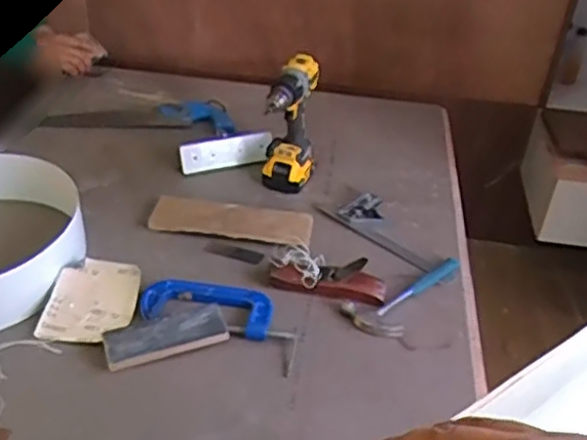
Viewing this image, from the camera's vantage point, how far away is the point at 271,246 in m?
1.171

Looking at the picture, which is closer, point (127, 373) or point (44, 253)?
point (127, 373)

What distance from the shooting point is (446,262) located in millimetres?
1120

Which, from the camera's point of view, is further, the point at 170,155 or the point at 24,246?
the point at 170,155

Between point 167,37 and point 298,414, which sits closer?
point 298,414

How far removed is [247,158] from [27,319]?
589 mm

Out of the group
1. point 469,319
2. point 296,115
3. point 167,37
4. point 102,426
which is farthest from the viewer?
point 167,37

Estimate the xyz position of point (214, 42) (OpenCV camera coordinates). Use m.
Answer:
(-0.231, -0.523, 1.956)

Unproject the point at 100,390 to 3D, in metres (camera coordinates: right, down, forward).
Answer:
(-0.262, 0.231, 0.897)

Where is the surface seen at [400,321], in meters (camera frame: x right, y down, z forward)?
(0.166, 0.158, 1.030)

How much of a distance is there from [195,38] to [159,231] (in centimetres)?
93.9

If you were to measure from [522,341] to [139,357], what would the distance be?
1.121 metres

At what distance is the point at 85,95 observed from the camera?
1.565m

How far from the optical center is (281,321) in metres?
1.016

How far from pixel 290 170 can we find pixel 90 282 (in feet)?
1.461

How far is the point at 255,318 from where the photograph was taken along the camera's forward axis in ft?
3.339

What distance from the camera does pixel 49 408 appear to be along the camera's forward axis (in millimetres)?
873

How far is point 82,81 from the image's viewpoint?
1568mm

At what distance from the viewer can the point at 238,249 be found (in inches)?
46.02

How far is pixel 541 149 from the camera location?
1.691 meters

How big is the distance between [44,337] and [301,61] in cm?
66.6

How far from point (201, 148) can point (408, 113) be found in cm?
47.3

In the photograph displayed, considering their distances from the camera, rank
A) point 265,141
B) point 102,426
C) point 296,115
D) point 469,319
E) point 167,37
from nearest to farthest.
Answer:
point 102,426 → point 469,319 → point 296,115 → point 265,141 → point 167,37
